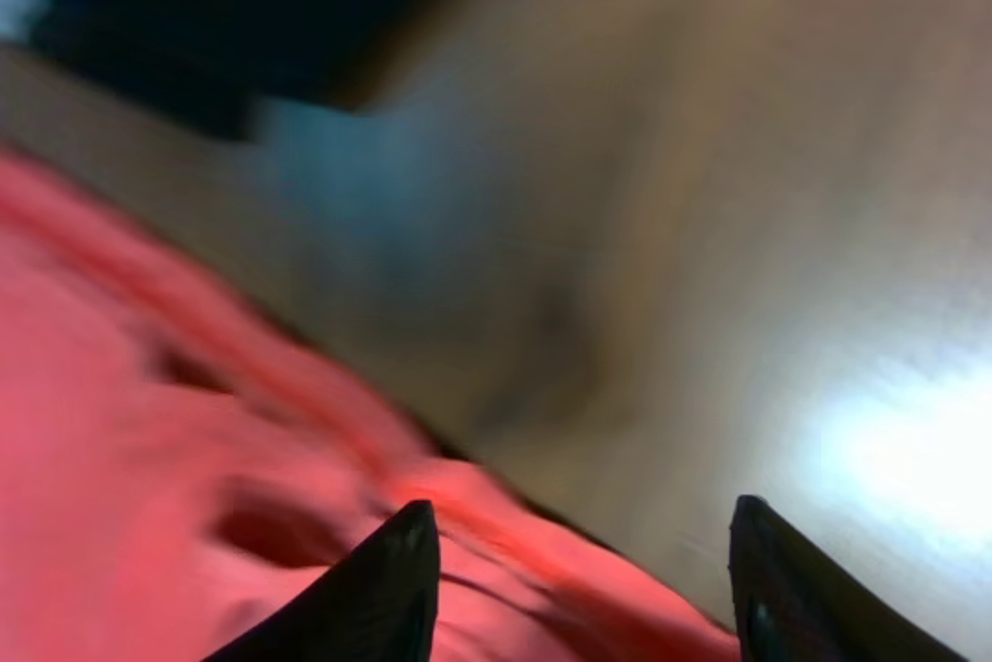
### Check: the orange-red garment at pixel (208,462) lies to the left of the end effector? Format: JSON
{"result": true}

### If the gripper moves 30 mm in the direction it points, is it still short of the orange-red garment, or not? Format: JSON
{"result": true}

